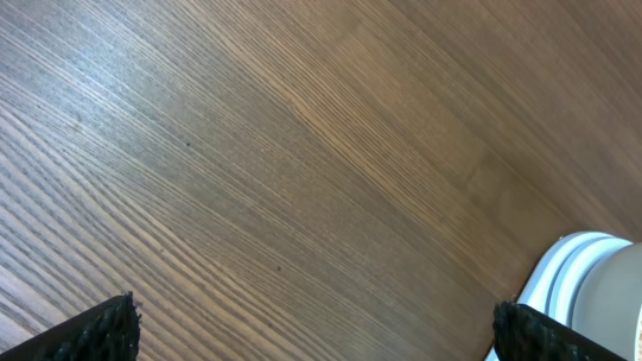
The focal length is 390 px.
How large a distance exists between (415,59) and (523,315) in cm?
28.3

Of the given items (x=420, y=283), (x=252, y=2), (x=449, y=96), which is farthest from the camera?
(x=449, y=96)

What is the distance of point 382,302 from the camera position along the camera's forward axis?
0.31m

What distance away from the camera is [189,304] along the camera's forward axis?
0.26m

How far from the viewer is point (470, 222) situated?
33.8cm

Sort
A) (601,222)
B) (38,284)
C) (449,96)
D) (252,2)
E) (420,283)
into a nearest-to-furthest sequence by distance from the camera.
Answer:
1. (38,284)
2. (252,2)
3. (420,283)
4. (449,96)
5. (601,222)

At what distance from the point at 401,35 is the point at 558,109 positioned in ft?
0.61

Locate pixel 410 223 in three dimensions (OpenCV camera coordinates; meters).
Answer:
(0.074, 0.036, 0.319)

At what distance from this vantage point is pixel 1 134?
9.34 inches

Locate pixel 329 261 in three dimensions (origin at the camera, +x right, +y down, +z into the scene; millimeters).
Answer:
(6, 62, 296)

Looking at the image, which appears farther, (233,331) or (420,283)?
(420,283)

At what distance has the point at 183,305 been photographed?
26.1 centimetres

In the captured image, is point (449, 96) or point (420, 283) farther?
point (449, 96)

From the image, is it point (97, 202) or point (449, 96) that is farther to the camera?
point (449, 96)

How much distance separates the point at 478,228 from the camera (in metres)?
0.34

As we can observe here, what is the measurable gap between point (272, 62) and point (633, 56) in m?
0.41

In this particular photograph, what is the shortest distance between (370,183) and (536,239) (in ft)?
0.59

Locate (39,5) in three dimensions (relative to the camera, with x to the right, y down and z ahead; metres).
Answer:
(-0.181, -0.113, 0.249)

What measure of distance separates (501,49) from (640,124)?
0.20m

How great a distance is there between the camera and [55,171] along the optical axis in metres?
0.24

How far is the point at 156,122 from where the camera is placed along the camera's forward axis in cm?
26.5

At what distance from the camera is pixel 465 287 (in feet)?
1.09

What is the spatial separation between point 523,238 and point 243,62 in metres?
0.29
